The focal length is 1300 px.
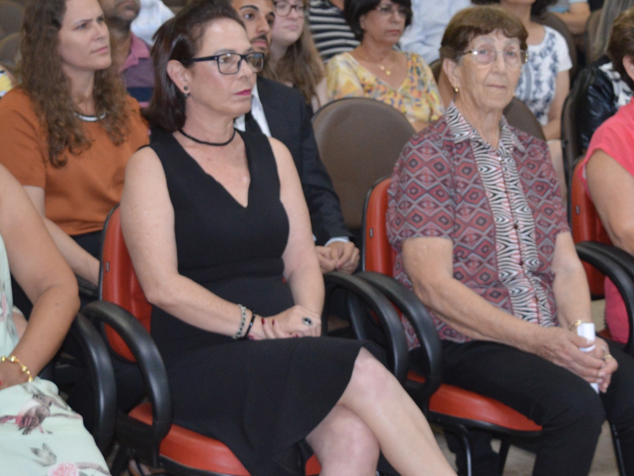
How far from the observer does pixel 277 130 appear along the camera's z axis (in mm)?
3451

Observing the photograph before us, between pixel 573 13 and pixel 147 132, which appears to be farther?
pixel 573 13

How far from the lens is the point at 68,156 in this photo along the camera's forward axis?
10.5 ft

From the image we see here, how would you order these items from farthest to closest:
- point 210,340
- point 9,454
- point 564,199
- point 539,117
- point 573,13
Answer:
point 573,13 → point 539,117 → point 564,199 → point 210,340 → point 9,454

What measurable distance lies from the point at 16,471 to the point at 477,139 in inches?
51.5

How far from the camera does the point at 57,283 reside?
2.64 m

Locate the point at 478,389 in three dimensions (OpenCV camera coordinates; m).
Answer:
(0.35, 0.32, 2.81)

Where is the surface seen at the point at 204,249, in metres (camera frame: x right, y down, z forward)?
(-0.23, 0.02, 2.75)

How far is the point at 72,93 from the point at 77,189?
243 mm

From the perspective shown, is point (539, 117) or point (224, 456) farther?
point (539, 117)

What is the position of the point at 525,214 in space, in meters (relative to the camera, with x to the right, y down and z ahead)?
(0.48, -0.05, 3.00)

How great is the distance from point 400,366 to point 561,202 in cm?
65

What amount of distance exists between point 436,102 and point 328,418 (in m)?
2.06

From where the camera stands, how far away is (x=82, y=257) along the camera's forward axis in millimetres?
3109

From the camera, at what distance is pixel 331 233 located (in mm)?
3375

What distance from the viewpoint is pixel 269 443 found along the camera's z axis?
248 cm

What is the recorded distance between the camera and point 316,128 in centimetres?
363

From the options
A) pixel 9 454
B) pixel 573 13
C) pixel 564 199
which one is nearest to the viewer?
pixel 9 454

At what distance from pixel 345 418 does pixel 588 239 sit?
1083 millimetres

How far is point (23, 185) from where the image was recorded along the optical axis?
316 centimetres

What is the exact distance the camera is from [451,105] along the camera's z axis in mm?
3117

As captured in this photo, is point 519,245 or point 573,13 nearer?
point 519,245

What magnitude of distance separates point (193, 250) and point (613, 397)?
96 centimetres
